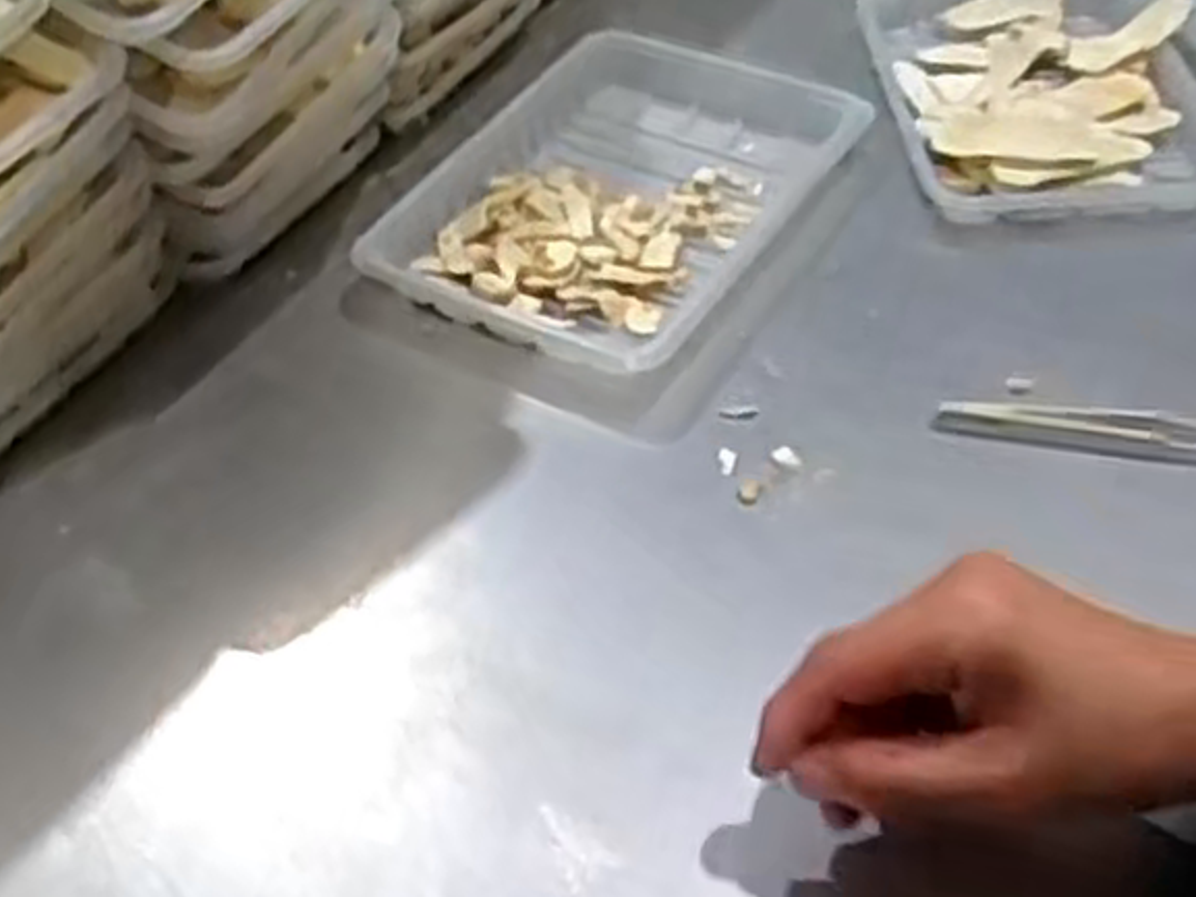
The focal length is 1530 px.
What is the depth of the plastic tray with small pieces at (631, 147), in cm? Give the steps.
Edge pixels: (352, 259), (870, 107)
Physical size ~ 24.0 cm
Size in pixels = sqrt((870 - 352)**2 + (259 - 107)**2) = 540 px
Distance = focal length * physical size / size in pixels = 1530 * 24.0 / 540 = 68.0 cm
